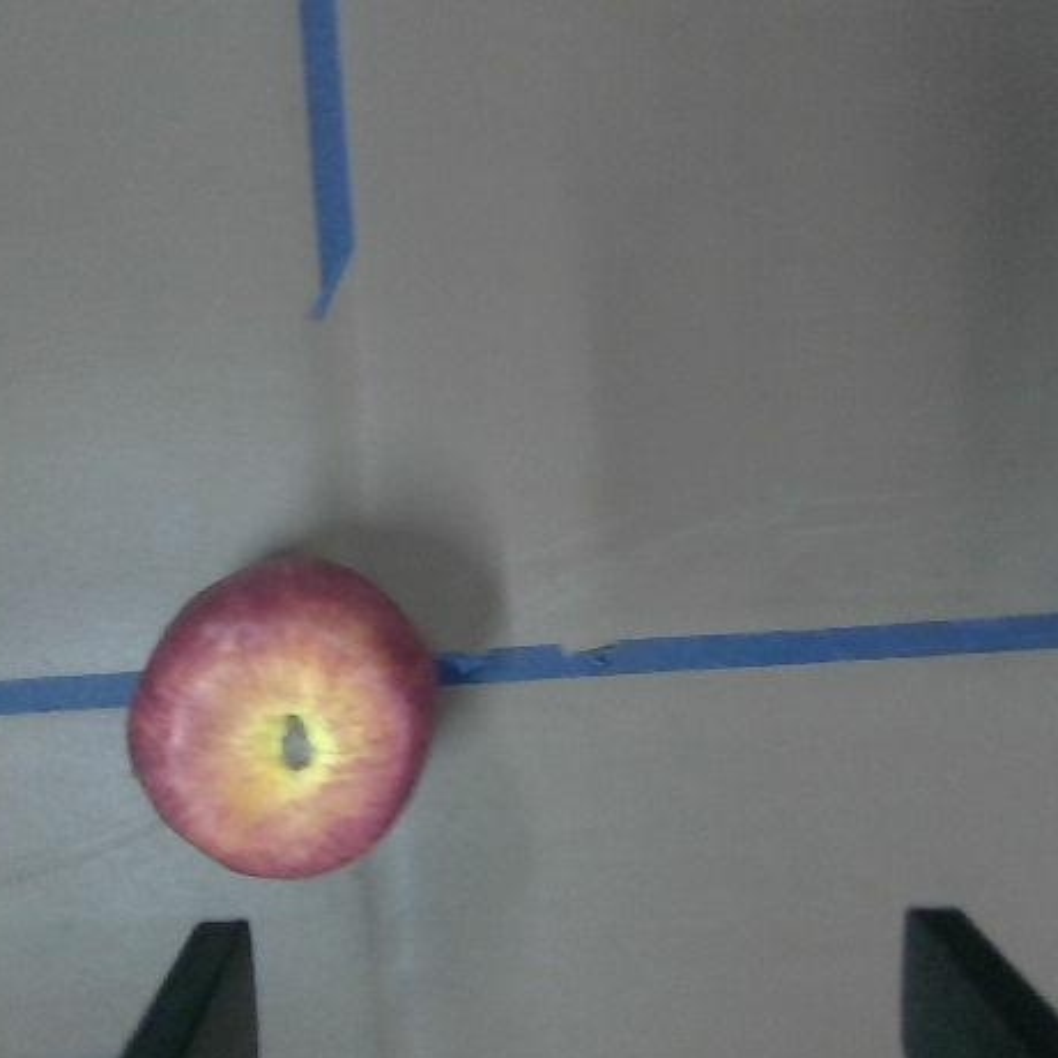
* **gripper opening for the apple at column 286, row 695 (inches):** 2.7
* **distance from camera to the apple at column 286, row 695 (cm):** 24.3
